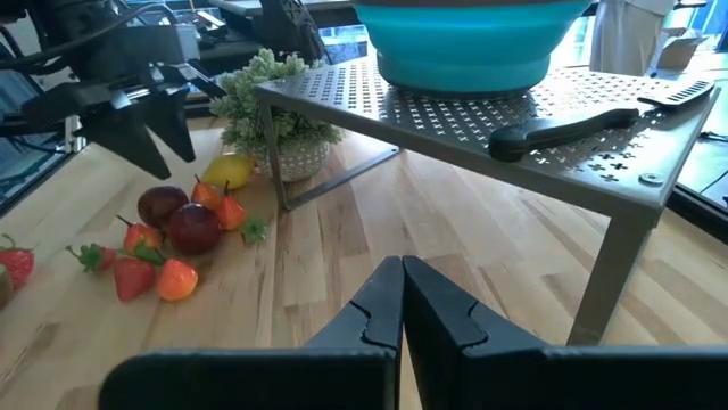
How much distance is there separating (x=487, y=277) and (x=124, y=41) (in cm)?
36.7

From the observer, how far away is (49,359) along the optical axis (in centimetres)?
25.8

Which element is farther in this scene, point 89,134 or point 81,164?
point 81,164

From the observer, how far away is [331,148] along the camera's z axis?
1.779ft

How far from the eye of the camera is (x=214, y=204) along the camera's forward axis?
391mm

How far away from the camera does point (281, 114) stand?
1.226 ft

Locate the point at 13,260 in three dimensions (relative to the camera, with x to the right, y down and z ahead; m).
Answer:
(-0.310, 0.048, 0.316)

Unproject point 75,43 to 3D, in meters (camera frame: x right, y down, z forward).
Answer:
(-0.237, -0.129, 0.292)

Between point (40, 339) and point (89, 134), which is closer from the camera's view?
point (40, 339)

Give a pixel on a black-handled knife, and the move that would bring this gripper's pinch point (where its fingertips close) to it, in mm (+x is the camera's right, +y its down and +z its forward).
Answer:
(569, 129), offset (101, -61, 96)

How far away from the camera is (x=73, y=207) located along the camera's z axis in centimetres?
43.0

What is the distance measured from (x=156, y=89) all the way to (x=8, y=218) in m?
0.244

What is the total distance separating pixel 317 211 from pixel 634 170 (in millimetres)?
296

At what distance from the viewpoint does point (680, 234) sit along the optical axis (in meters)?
0.346

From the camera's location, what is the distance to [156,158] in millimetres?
342

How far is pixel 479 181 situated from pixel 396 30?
0.243 meters

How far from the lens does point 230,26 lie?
1.097m

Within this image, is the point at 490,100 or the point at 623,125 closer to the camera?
the point at 623,125
